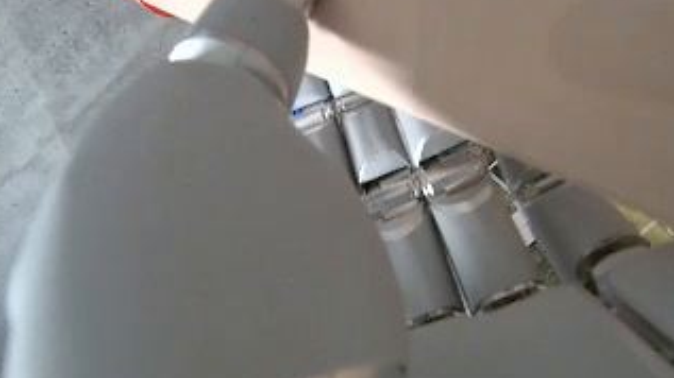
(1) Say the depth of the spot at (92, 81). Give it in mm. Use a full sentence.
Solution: The camera sees the spot at (92, 81) at a depth of 964 mm.
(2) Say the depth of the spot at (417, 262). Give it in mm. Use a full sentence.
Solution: The camera sees the spot at (417, 262) at a depth of 104 mm.
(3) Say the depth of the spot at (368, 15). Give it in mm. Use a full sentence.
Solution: The camera sees the spot at (368, 15) at a depth of 108 mm.
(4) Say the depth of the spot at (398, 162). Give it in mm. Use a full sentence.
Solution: The camera sees the spot at (398, 162) at a depth of 117 mm.
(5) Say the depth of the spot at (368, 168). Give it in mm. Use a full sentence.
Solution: The camera sees the spot at (368, 168) at a depth of 119 mm.
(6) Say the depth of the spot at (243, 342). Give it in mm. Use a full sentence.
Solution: The camera sees the spot at (243, 342) at a depth of 43 mm.
